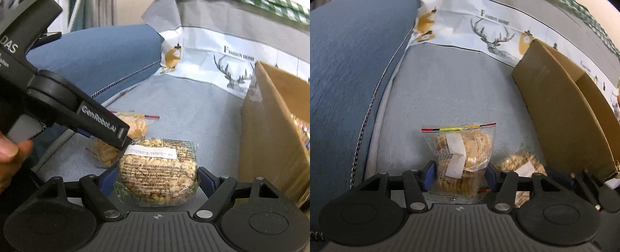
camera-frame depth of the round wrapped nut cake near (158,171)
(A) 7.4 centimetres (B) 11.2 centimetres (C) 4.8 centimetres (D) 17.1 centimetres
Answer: B
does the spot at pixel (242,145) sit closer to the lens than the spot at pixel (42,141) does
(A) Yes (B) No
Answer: B
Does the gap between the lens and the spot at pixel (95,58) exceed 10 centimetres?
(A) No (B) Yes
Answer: B
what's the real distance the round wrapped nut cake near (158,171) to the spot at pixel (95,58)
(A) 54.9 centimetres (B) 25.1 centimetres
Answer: B
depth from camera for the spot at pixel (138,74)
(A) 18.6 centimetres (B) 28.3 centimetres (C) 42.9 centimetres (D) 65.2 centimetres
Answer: C
